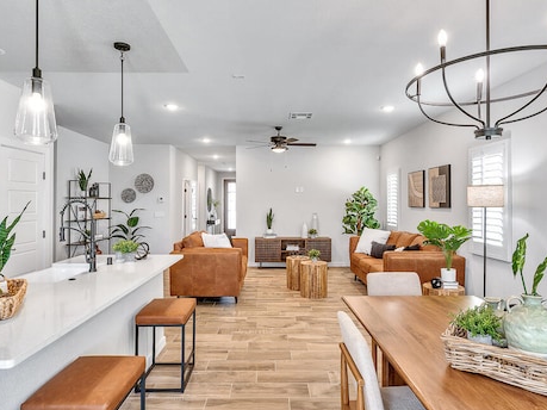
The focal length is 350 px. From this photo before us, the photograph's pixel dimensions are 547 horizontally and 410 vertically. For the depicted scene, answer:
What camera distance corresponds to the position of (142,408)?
6.12ft

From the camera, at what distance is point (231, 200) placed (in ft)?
48.7

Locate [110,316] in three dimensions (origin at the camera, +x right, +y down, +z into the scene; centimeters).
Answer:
(-113, 77, 248)

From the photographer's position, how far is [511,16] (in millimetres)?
2336

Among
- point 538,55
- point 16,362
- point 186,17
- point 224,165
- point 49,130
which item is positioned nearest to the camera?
point 16,362

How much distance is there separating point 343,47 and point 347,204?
4.77m

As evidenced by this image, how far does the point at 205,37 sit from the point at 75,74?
172cm

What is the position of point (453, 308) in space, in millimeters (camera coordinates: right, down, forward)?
(1067, 610, 2112)

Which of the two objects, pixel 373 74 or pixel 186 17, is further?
pixel 373 74

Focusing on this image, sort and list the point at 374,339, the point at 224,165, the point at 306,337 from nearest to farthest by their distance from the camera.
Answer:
the point at 374,339
the point at 306,337
the point at 224,165

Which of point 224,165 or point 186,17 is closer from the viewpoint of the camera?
point 186,17

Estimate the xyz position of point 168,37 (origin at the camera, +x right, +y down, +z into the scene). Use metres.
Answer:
(-0.80, -1.29, 2.70)

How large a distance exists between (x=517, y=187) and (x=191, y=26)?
3412 mm

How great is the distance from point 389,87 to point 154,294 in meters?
3.27

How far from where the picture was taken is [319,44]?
9.18ft

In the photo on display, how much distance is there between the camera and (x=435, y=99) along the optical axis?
14.1 feet

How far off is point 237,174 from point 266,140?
3.64ft

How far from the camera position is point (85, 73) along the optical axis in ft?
11.5

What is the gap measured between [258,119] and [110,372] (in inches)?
172

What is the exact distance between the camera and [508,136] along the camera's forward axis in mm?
3671

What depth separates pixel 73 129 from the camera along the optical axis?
6.26m

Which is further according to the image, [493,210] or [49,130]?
[493,210]

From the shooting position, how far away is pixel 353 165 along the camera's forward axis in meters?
7.90
